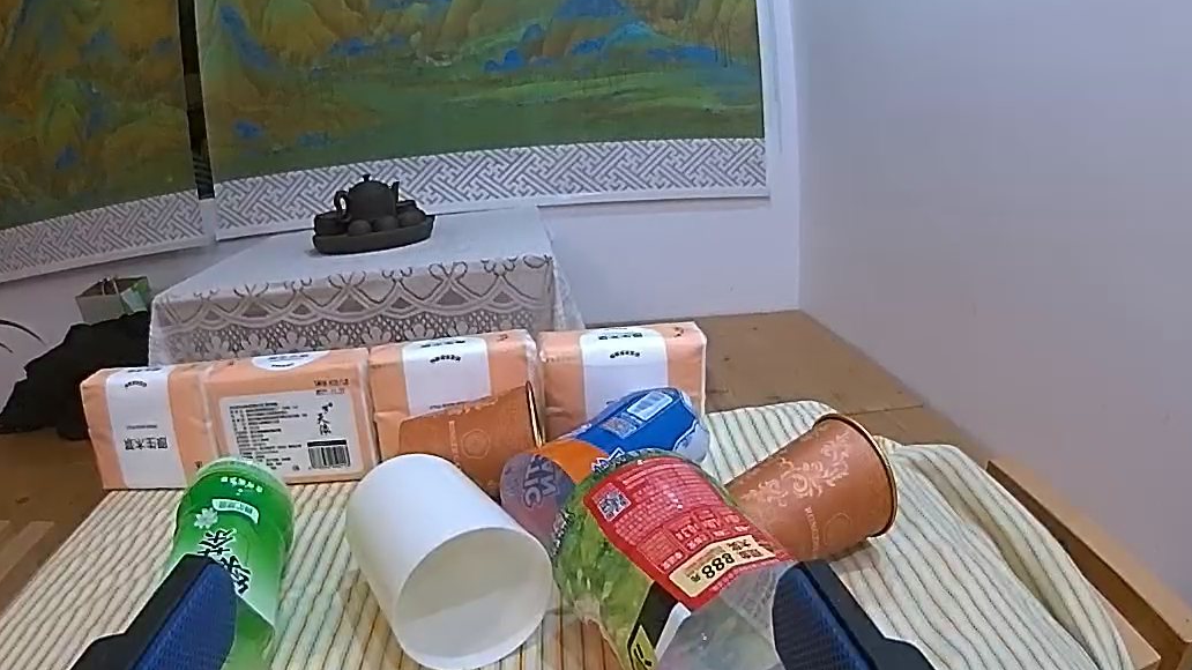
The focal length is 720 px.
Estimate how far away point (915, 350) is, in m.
1.29
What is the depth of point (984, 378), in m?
1.05
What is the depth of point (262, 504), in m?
0.36
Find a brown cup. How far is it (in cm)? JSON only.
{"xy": [821, 493], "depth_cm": 31.9}
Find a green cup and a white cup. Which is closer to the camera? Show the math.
Green cup: at (238, 510), depth ≈ 33.9 cm
White cup: at (462, 582), depth ≈ 30.2 cm
Comparison: 30.2 < 33.9
Answer: white cup
